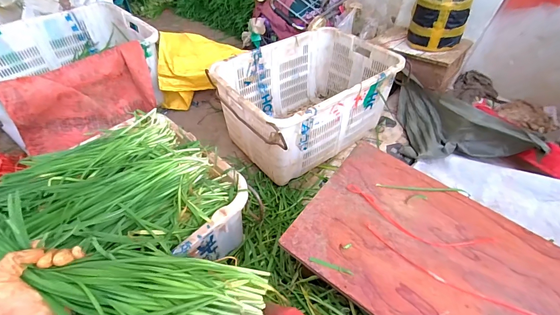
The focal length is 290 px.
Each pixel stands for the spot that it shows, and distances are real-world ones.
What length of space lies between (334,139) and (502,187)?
26.60 inches

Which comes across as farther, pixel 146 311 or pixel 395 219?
pixel 395 219

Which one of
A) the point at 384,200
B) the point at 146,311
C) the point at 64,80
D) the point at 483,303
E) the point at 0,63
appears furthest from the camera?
the point at 0,63

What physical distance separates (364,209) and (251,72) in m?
0.86

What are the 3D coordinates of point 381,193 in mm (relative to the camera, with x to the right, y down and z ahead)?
(245, 88, 705)

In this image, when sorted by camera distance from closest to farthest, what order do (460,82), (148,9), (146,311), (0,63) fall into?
(146,311) → (0,63) → (460,82) → (148,9)

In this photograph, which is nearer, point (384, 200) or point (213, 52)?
point (384, 200)

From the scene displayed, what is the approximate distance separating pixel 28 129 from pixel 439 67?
5.661 ft

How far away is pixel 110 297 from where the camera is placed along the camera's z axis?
33.9 centimetres

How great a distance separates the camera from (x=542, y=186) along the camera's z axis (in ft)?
3.59

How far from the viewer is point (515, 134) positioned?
1171 mm

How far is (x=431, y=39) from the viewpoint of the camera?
4.597 feet

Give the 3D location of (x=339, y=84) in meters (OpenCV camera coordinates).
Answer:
(0.330, -0.405, 1.620)

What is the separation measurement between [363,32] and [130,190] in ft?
4.98

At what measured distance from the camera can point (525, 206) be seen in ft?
3.67

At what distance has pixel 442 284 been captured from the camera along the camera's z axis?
0.57m

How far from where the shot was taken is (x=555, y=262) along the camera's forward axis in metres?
0.63

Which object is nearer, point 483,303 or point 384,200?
point 483,303

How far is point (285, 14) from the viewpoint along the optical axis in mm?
1679

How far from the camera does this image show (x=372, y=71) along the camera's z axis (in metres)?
1.36

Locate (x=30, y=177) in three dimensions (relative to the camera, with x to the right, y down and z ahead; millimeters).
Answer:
(-581, 47, 683)

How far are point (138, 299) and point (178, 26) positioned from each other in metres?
2.26

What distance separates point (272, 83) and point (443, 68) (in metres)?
0.82
